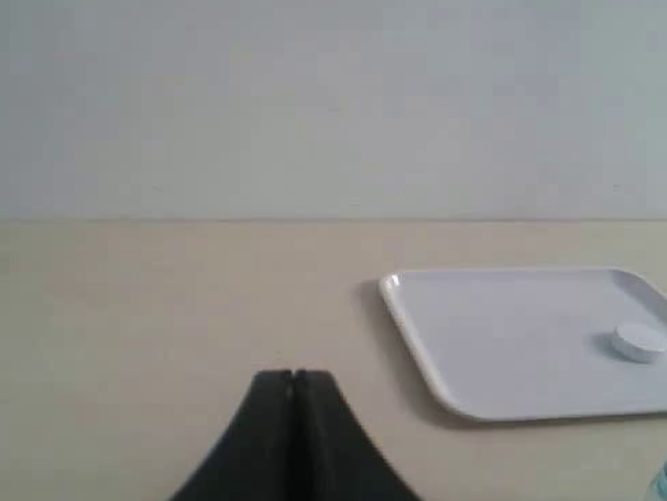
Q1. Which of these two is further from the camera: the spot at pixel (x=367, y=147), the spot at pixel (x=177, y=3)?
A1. the spot at pixel (x=367, y=147)

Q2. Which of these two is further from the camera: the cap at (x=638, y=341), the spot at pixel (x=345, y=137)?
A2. the spot at pixel (x=345, y=137)

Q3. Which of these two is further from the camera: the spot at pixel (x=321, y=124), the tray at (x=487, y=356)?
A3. the spot at pixel (x=321, y=124)

